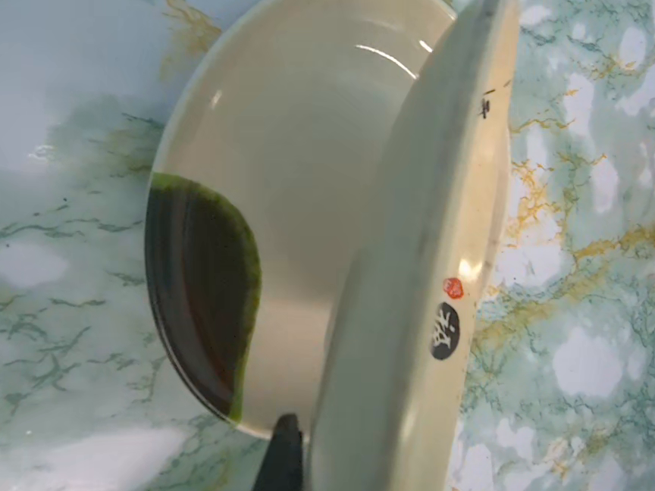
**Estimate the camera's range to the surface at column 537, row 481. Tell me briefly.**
Depth: 327 millimetres.

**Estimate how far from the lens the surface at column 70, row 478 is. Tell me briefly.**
Estimated at 161 millimetres.

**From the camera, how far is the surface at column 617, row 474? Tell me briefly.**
The surface at column 617, row 474 sits about 391 millimetres away.

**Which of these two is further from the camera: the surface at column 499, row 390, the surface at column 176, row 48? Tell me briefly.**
The farther one is the surface at column 499, row 390.

